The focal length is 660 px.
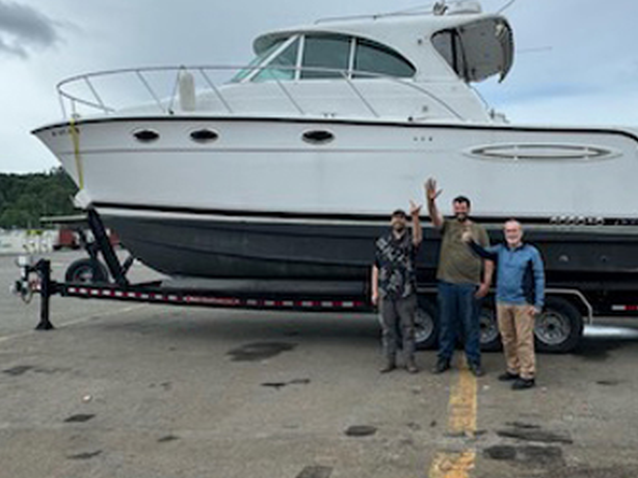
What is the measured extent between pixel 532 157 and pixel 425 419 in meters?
3.01

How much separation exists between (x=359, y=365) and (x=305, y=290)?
116cm

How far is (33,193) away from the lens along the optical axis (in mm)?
79144

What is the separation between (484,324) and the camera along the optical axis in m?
6.32

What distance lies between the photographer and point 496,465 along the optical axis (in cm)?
346

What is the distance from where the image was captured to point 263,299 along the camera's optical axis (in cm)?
691

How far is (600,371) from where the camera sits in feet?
18.3

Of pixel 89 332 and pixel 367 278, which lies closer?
pixel 367 278

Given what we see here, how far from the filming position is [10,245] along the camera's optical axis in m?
37.6

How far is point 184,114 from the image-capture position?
22.2 ft

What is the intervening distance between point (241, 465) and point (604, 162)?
4.38 metres

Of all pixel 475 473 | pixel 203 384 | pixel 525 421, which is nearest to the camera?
pixel 475 473

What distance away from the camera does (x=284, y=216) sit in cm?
670

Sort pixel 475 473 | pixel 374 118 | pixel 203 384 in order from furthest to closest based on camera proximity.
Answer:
pixel 374 118
pixel 203 384
pixel 475 473

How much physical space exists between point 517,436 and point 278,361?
2883 millimetres

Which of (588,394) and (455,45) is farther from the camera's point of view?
(455,45)

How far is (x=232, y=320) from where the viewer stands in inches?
352

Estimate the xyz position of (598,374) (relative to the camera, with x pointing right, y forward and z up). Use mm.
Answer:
(2380, 5429, -1158)

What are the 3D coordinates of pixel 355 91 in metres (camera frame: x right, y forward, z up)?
(0.40, 6.86, 1.57)

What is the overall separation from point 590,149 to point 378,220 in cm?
218

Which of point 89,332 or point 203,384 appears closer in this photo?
point 203,384

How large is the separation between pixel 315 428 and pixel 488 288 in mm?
1989
